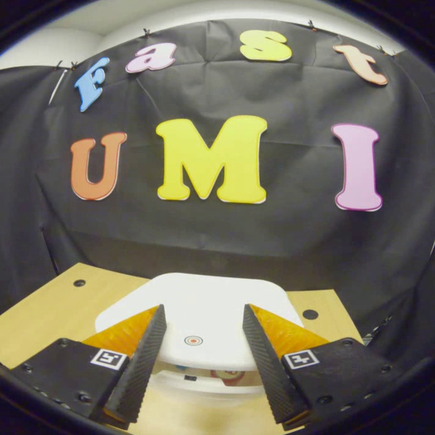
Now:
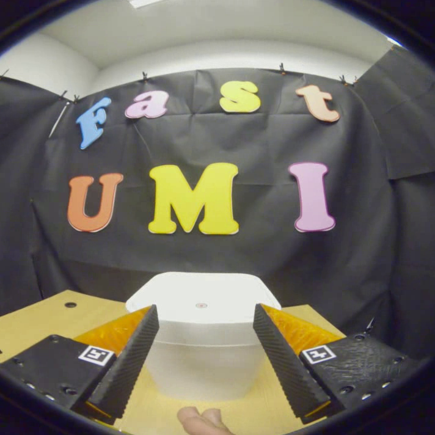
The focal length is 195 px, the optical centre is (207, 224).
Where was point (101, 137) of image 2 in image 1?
[100, 97]
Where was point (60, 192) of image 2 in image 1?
[61, 159]
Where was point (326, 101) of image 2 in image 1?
[370, 63]
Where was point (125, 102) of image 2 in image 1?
[126, 58]
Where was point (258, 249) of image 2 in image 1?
[288, 224]
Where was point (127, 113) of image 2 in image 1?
[128, 68]
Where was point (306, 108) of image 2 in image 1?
[348, 65]
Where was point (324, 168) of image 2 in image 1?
[374, 134]
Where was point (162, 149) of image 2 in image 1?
[171, 101]
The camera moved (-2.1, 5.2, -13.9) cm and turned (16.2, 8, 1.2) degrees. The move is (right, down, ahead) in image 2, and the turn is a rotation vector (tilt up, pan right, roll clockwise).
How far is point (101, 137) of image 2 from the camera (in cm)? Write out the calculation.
Same point in image 1: (100, 97)
Lens distortion: too large to triangulate
Depth ≈ 81.4 cm
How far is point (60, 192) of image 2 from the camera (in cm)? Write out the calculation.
Same point in image 1: (61, 159)
Lens distortion: too large to triangulate
Depth ≈ 79.5 cm
